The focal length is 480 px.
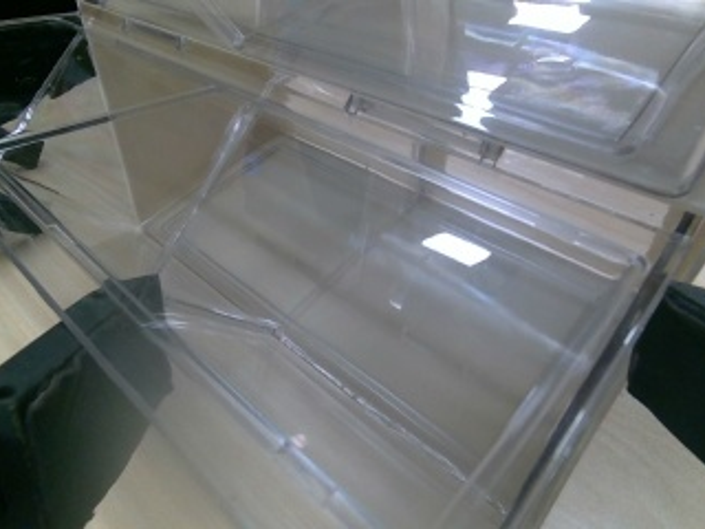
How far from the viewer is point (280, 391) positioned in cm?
22.4

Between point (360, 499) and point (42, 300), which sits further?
point (42, 300)

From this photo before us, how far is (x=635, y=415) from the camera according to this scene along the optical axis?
191mm

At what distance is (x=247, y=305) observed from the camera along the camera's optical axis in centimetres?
25.9

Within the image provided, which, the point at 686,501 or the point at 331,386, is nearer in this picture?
the point at 686,501

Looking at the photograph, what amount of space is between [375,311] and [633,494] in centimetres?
13.0

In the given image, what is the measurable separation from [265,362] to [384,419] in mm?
66

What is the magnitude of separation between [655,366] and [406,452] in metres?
0.133

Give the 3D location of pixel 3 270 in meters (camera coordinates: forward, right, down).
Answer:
(0.301, -0.219, 0.003)

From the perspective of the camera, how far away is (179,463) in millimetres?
205

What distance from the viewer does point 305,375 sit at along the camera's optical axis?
0.745 feet

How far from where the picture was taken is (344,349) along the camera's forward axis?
234 mm

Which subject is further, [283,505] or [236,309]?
[236,309]

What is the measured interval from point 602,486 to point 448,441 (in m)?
0.058

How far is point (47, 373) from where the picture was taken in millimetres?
61

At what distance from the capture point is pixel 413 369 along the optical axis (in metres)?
0.221

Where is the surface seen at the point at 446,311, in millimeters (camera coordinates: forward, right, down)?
(238, 47, 24)
